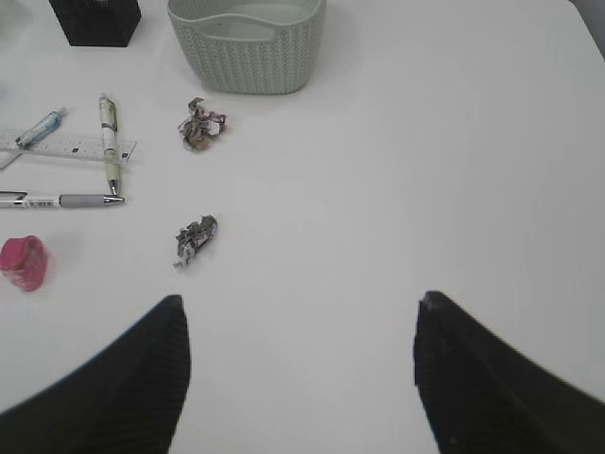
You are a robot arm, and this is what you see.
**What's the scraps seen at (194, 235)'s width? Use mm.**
24 mm

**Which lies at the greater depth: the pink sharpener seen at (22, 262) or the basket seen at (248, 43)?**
the basket

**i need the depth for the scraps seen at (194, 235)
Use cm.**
38.8 cm

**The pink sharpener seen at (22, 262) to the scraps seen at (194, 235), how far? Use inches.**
5.1 in

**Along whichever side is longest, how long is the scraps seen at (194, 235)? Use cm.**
4.6 cm

